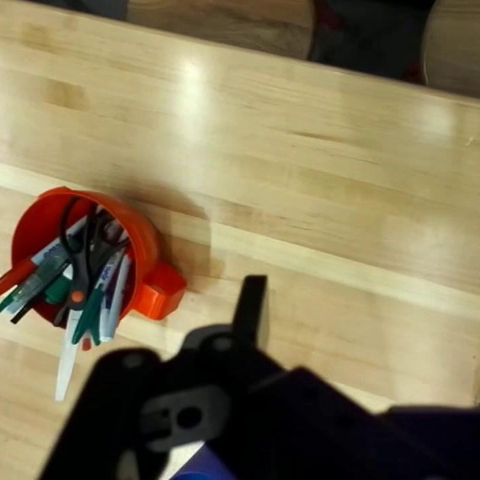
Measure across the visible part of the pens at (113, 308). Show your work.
Real size: about 8.6 cm
Edge pixels: (104, 341), (129, 256)
Size in pixels = sqrt((129 - 104)^2 + (341 - 256)^2) = 89 px
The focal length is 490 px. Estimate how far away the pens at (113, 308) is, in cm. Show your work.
Distance = focal length * real size / size in pixels = 490 * 8.6 / 89 = 47.3 cm
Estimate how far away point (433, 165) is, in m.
0.460
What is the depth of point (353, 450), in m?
0.076
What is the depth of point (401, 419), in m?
0.091
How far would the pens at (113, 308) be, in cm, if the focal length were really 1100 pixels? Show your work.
Distance = focal length * real size / size in pixels = 1100 * 8.6 / 89 = 106.3 cm
